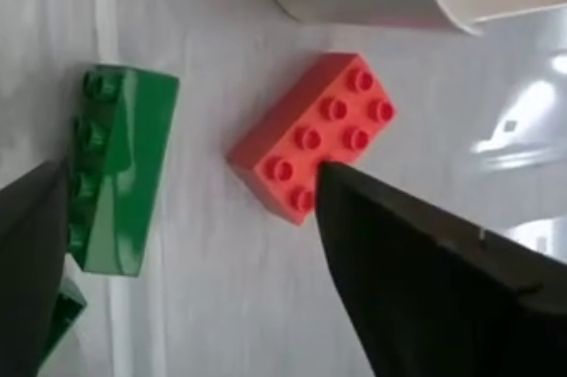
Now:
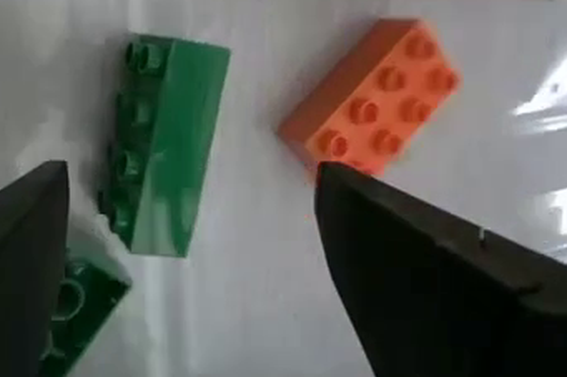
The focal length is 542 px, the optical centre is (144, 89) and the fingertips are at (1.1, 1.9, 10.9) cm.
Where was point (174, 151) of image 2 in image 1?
[126, 173]
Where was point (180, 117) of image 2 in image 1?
[131, 140]
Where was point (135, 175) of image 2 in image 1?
[89, 196]
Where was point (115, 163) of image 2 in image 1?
[72, 186]
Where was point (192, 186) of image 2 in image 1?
[143, 207]
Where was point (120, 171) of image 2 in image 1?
[75, 194]
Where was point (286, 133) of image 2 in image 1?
[236, 160]
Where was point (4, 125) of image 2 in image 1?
out of view
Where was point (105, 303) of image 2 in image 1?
[60, 322]
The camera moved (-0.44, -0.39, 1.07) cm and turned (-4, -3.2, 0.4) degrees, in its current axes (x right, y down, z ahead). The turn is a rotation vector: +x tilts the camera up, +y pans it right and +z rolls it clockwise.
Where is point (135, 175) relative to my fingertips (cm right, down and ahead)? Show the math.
Same point in image 1: (89, 196)
Lens distortion: small
Without the rotation = (89, 196) rotated by (4, 3.2, -0.4) degrees = (121, 157)
Shift in y = 157 − 175 = -18 px
Pixels from centre = 157 − 89 = 68 px
Depth = (focal length × move down − pixels from centre × move ahead) / shift = (542 × (-0.39) − 68 × 1.07) / (-18) = (-211.38 − 72.76) / (-18) = -284.14 / (-18) = 15.8 cm
Right of the camera = (x − centre x) × depth / focal length = (135 − 144) × 15.8 / 542 = -0.3 cm
Down from the camera = (y − centre y) × depth / focal length = (175 − 89) × 15.8 / 542 = 2.5 cm
Offset = (right, down, depth) − fingertips = (-0.3, 2.5, 15.8) − (1.1, 1.9, 10.9) = (-1.4, 0.6, 4.9) cm
Between the fingers? no
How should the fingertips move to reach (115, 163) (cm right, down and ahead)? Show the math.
Same point in image 1: (72, 186)
Lens distortion: small
Without the rotation = (72, 186) rotated by (4, 3.2, -0.4) degrees = (104, 147)
Shift in y = 147 − 163 = -16 px
Pixels from centre = 147 − 89 = 58 px
Depth = (focal length × move down − pixels from centre × move ahead) / shift = (542 × (-0.39) − 58 × 1.07) / (-16) = (-211.38 − 62.06) / (-16) = -273.44 / (-16) = 17.1 cm
Right of the camera = (x − centre x) × depth / focal length = (115 − 144) × 17.1 / 542 = -0.9 cm
Down from the camera = (y − centre y) × depth / focal length = (163 − 89) × 17.1 / 542 = 2.3 cm
Offset = (right, down, depth) − fingertips = (-0.9, 2.3, 17.1) − (1.1, 1.9, 10.9) = (-2.0, 0.4, 6.2) cm
Between the fingers? no
